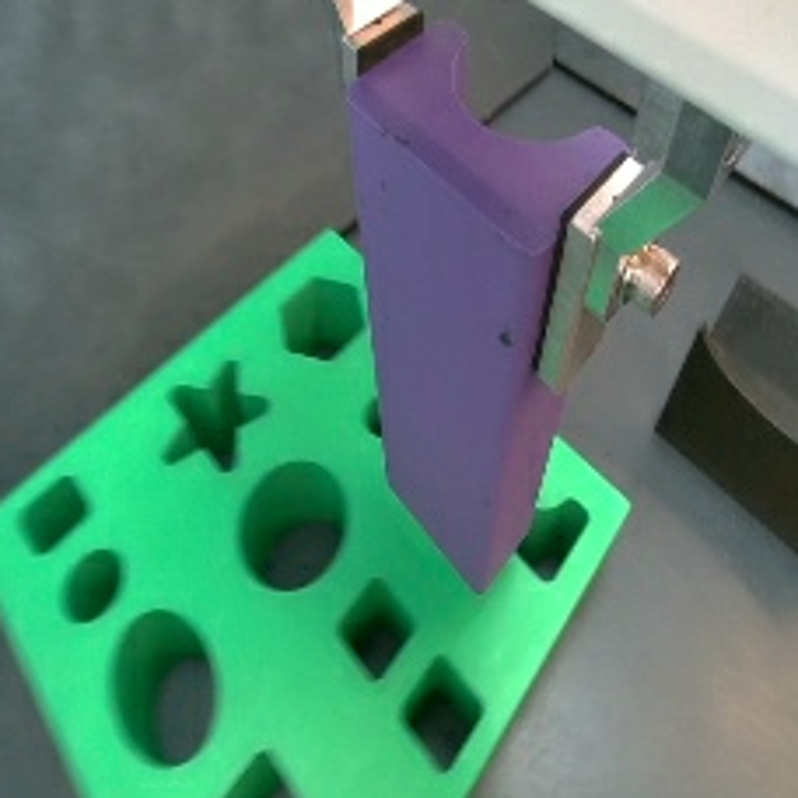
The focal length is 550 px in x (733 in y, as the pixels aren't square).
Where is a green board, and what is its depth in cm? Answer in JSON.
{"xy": [236, 523], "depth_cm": 26.0}
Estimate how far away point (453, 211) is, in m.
0.119
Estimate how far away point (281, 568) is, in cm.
29.5
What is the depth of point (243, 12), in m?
0.377
